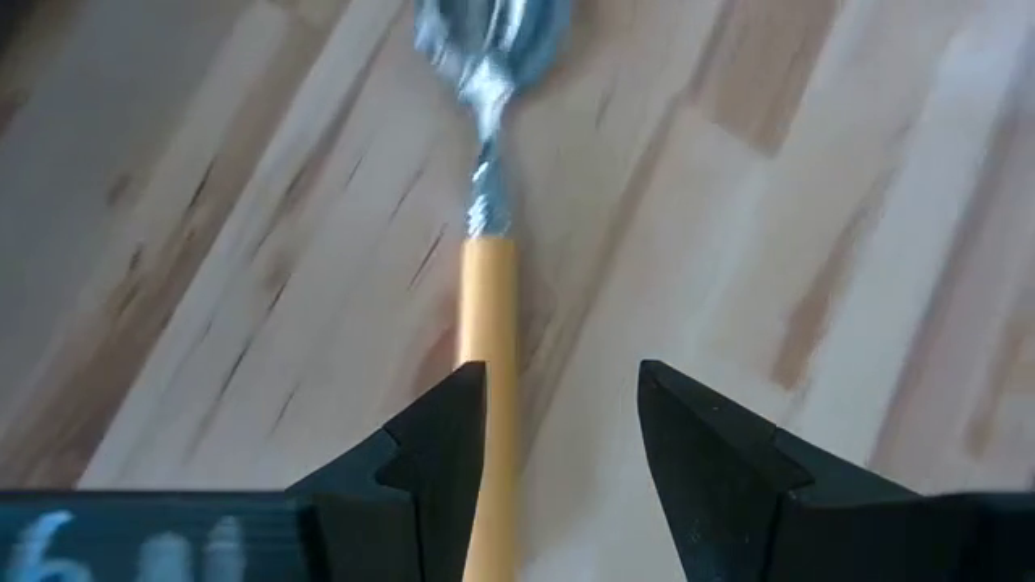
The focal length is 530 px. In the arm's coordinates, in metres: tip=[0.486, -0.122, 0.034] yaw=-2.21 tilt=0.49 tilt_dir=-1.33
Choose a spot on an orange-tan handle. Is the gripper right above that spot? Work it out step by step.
Orange-tan handle: at (487, 341)
Going straight down, the gripper lands at: (519, 369)
Offset right in the picture ≈ -0.010 m
Offset up in the picture ≈ 0.008 m
Picture right, in the arm's axes = (cos(yaw), sin(yaw)) = (cos(-2.21), sin(-2.21)) = (-0.597, -0.803)
Picture up, in the arm's axes = (-sin(yaw), cos(yaw)) = (0.803, -0.597)
Move = offset right × picture right + offset up × picture up = -0.010 × (-0.597, -0.803) + 0.008 × (0.803, -0.597) = (0.012, 0.003) m
Target = tip + move = (0.486, -0.122) + (0.012, 0.003) = (0.498, -0.119) m
Distance to move = √(0.012² + 0.003²) = 0.012 m
Lined up (within 0.02 m)? 0.012 < 0.02, so yes
